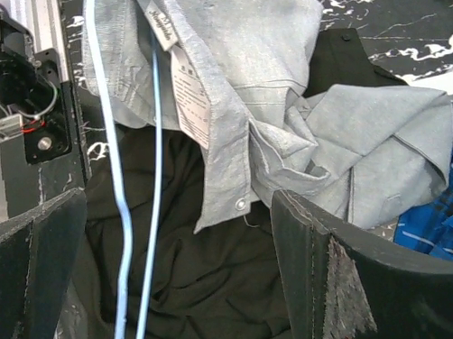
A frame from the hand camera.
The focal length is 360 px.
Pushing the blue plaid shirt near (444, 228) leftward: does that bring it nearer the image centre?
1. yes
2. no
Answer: 1
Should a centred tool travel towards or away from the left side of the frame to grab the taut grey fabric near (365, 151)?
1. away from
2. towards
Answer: 1
